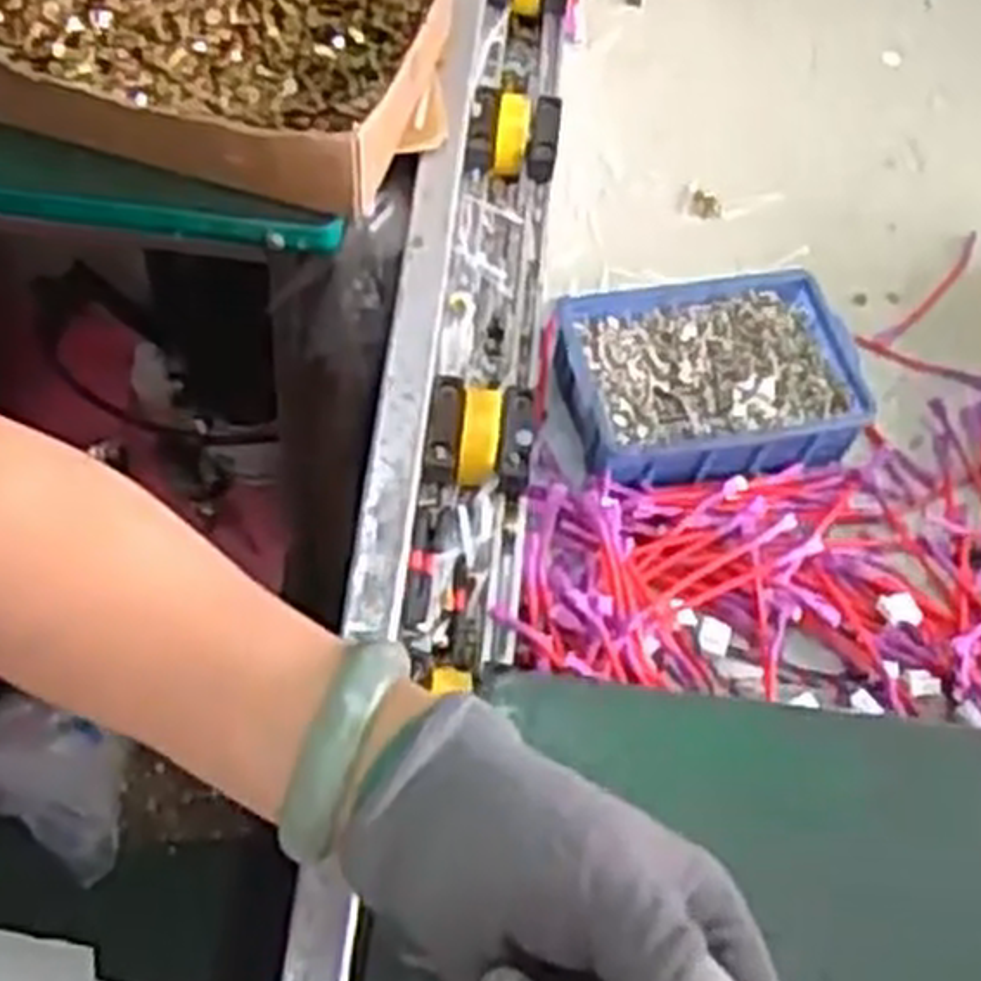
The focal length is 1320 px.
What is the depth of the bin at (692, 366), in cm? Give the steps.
Edges: (553, 391), (857, 356)
Physical size ≈ 16.0 cm
Size in the image = √((857 − 553)² + (391 − 356)²) = 306 px
Distance = focal length × physical size ÷ size in the image = 1320 × 16.0 ÷ 306 = 69.0 cm
